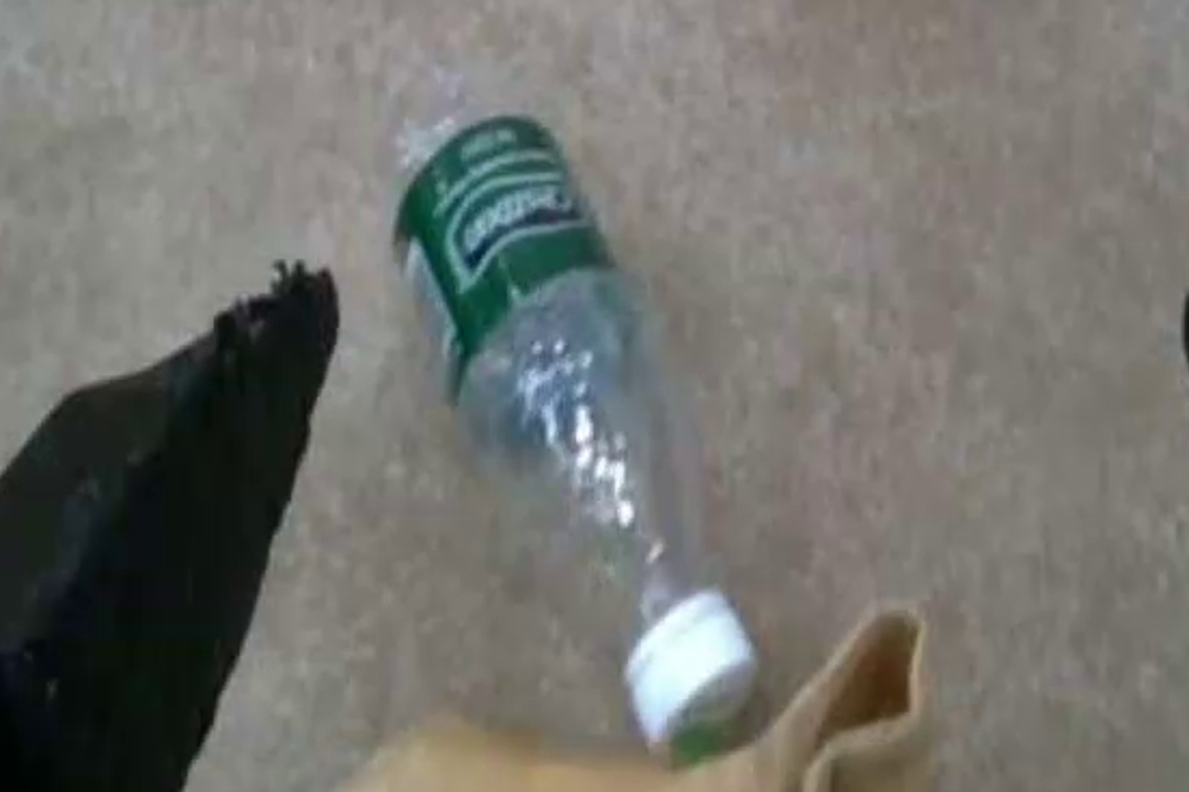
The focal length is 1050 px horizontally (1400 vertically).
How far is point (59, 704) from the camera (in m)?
0.07
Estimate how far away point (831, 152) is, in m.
0.39
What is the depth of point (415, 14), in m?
0.44
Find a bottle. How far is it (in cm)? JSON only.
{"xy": [553, 372], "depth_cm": 28.6}
